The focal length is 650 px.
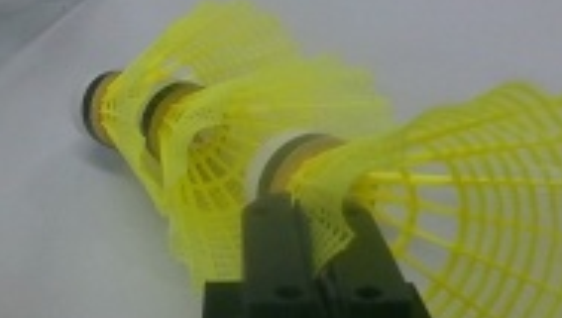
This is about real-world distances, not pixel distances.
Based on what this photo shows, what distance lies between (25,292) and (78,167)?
5.3 cm

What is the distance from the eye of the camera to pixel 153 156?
18.0cm

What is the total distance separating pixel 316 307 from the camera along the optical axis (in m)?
0.08

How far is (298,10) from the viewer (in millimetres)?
273

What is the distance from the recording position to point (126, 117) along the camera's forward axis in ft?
0.63

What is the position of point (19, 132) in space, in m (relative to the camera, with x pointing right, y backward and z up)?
(-0.102, -0.246, 0.010)

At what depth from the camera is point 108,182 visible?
0.22m

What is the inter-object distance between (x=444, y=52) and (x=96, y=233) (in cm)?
13.6

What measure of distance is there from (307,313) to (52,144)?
18.3 centimetres

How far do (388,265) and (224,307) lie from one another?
23mm

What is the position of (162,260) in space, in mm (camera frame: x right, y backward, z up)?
(-35, -187, -30)

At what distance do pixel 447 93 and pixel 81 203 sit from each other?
0.13 metres

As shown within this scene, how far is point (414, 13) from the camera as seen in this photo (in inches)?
10.12

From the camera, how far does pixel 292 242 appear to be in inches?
3.69

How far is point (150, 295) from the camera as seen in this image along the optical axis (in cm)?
17.8

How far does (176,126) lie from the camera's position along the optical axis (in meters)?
0.17

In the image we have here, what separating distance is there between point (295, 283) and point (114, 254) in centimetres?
12.2

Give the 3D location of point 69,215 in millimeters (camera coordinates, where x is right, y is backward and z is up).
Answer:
(-70, -208, -19)
